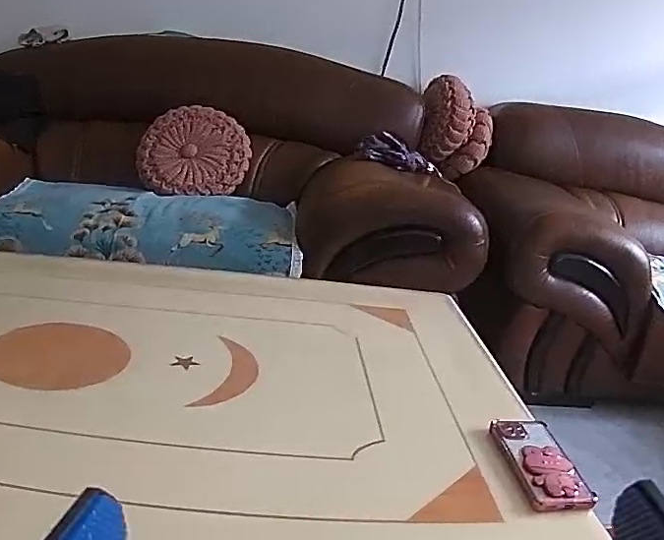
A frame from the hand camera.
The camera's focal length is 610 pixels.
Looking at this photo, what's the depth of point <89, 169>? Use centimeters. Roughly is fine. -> Somewhere near 191 centimeters.
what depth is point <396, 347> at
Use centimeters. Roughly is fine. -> Somewhere near 92 centimeters.
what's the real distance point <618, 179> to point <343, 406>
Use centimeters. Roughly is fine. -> 185 centimeters
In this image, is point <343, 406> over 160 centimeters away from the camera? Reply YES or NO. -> NO.
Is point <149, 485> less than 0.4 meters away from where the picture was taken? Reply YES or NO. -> NO.
